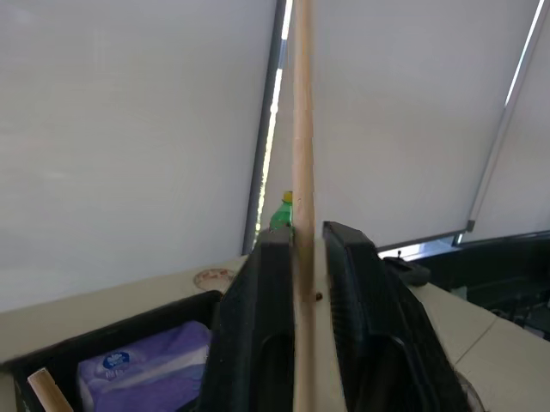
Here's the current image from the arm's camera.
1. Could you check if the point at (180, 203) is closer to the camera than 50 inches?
Yes.
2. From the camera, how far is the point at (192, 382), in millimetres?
Roughly 302 millimetres from the viewpoint.
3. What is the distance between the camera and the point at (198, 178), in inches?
Maybe 33 inches.
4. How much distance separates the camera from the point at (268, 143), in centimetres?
Estimated at 93 centimetres.
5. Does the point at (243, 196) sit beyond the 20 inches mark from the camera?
Yes.
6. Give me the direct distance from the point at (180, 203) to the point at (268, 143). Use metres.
Roughly 0.28 metres in a straight line.
